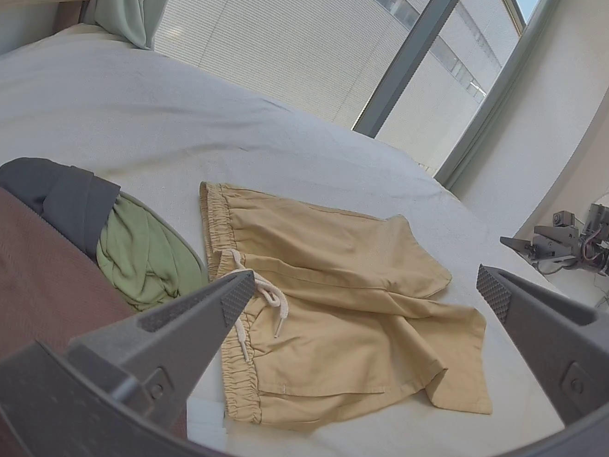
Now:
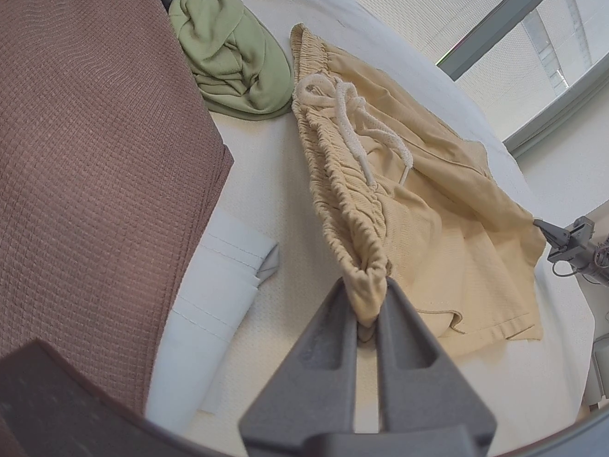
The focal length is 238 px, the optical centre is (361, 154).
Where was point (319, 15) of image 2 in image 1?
[221, 154]
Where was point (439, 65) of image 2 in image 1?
[360, 120]
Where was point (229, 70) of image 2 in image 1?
[156, 294]
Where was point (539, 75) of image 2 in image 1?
[458, 90]
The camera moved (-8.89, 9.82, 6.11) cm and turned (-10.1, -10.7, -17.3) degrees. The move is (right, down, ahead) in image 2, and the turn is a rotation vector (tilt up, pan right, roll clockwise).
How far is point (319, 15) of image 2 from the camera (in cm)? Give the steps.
Same point in image 1: (221, 154)
Lens distortion: too large to triangulate
Estimated depth ≈ 39.8 cm
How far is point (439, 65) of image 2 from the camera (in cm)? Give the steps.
Same point in image 1: (360, 120)
Lens distortion: too large to triangulate
Estimated depth ≈ 136.9 cm
